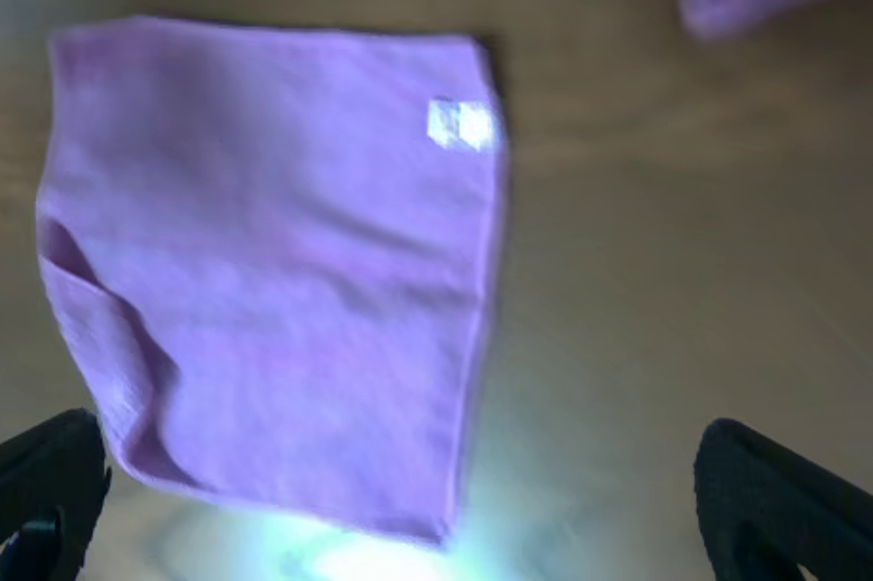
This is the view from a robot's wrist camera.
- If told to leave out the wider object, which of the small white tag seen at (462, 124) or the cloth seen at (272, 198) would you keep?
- The small white tag.
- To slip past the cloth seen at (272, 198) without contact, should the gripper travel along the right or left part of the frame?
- Right.
